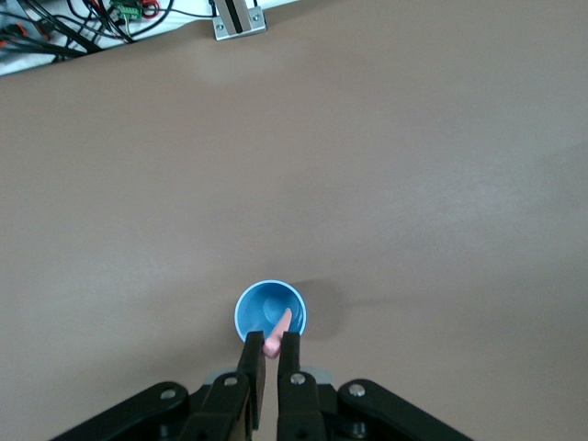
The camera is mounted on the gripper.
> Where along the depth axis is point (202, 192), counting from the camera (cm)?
52.3 cm
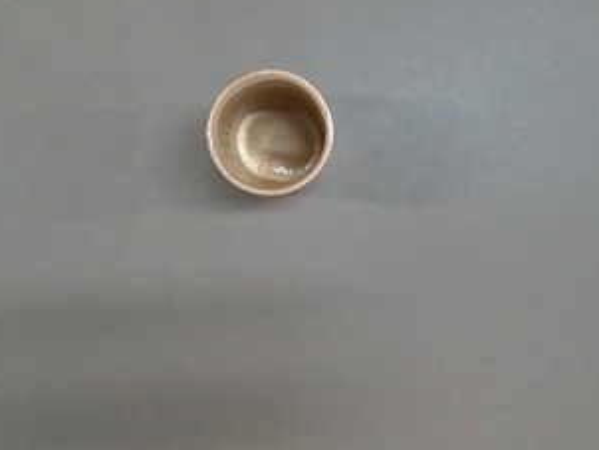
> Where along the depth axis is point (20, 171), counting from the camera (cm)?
63.6 cm
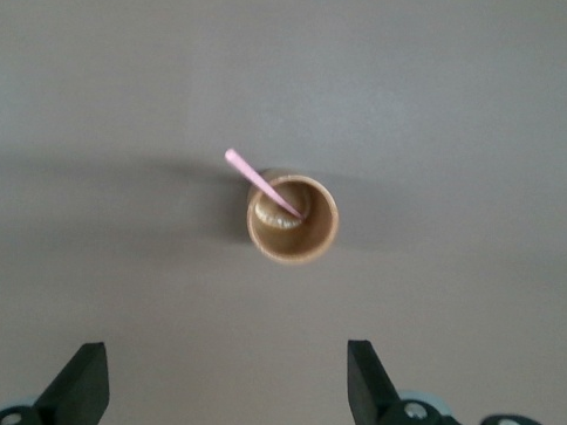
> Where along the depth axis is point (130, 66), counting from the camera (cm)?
48.6 cm
